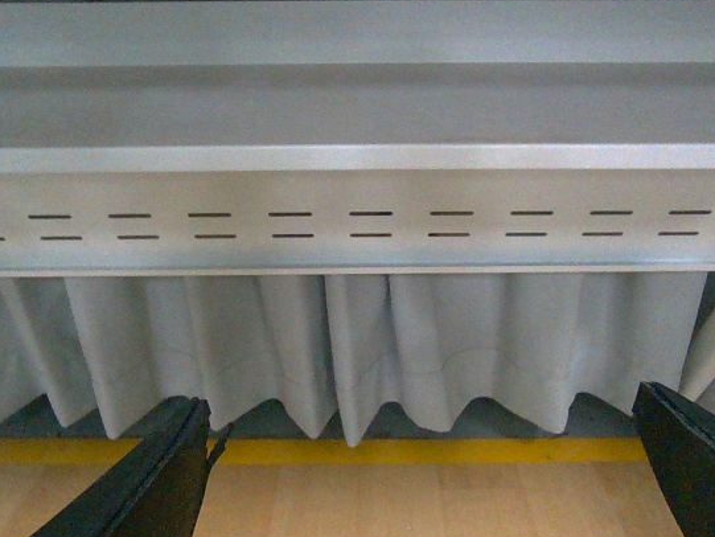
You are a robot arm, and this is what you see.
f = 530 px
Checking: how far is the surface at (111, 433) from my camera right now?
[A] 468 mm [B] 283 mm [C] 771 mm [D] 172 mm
C
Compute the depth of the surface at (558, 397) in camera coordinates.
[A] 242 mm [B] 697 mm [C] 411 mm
B
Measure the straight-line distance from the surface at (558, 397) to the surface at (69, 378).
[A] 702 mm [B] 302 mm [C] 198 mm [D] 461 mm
A
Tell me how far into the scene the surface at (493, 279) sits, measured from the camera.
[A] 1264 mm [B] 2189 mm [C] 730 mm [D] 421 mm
C
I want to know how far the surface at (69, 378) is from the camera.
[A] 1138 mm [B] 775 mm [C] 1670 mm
B
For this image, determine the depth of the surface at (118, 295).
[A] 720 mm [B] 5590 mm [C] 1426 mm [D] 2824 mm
A
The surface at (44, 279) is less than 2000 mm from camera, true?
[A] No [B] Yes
B
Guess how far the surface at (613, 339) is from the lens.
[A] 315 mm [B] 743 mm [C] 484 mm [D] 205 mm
B
